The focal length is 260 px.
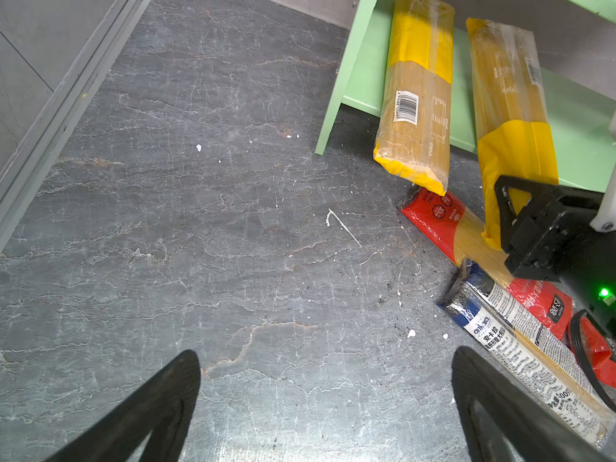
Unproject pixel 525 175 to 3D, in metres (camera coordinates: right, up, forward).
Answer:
(0.216, 0.051, 0.238)

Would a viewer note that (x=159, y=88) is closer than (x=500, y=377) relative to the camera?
No

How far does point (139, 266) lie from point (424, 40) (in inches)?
16.50

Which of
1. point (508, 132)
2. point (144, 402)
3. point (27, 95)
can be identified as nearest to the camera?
point (144, 402)

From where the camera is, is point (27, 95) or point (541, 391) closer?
point (541, 391)

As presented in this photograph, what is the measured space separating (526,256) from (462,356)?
16.0cm

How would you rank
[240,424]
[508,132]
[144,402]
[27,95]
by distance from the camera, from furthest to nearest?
[27,95] > [240,424] > [508,132] > [144,402]

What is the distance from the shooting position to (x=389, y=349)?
336mm

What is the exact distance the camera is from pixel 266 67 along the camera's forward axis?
1.422 ft

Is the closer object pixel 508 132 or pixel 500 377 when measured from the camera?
pixel 500 377

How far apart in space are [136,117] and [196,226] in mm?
173

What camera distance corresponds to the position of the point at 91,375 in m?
0.284

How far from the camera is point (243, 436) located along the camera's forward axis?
288mm

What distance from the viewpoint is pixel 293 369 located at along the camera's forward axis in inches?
12.32

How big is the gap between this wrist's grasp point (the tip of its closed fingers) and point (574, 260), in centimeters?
20.8

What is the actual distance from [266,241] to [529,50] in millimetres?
393

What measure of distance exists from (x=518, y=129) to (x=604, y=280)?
0.159 metres

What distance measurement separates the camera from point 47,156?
0.340m

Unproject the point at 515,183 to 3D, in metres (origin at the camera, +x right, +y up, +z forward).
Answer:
(0.201, 0.043, 0.233)

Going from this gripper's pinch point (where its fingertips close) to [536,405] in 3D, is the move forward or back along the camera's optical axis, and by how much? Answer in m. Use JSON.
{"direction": "back", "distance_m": 0.035}

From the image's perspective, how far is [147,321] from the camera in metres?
0.305

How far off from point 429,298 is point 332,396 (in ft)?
0.591

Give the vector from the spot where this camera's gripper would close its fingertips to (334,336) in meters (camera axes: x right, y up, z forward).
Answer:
(0.028, -0.077, 0.234)

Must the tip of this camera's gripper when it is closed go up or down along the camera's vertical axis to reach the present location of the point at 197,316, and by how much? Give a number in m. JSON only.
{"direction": "down", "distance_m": 0.044}

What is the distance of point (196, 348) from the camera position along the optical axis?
0.304m

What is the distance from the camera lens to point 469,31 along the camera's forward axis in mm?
312

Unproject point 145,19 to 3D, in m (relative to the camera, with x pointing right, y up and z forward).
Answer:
(-0.259, 0.319, 0.422)
